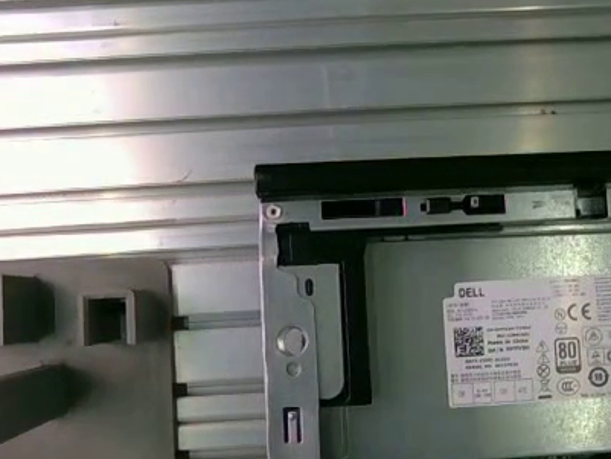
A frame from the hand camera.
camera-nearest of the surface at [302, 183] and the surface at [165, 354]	The surface at [302, 183]
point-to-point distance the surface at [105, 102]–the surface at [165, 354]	0.158 m
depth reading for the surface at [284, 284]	0.192 m
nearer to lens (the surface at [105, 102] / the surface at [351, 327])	The surface at [351, 327]
